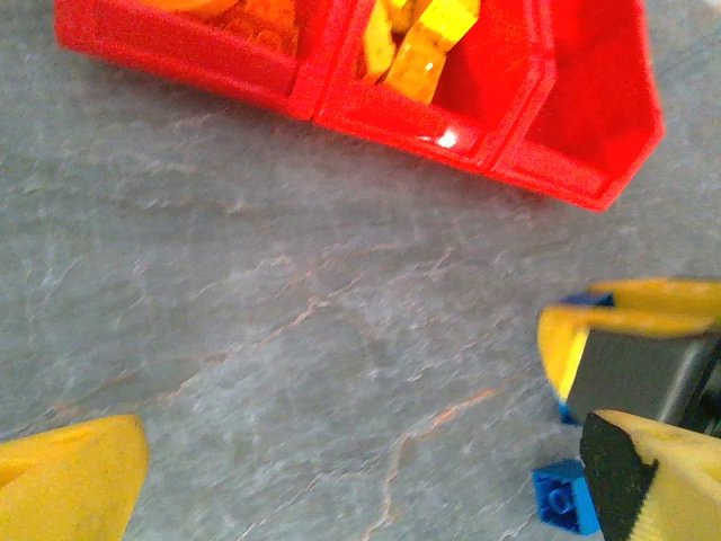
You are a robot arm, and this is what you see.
The distance from the fingertips to the yellow lego at x=448, y=19 is 11 in.
Distance from the fingertips to the small yellow plastic brick at x=417, y=68: 10 in.
The depth of the small blue plastic brick at x=564, y=500 is 11 in.
To line the gripper up with the small blue plastic brick at x=564, y=500, it should move 5 in to the right and 7 in down.
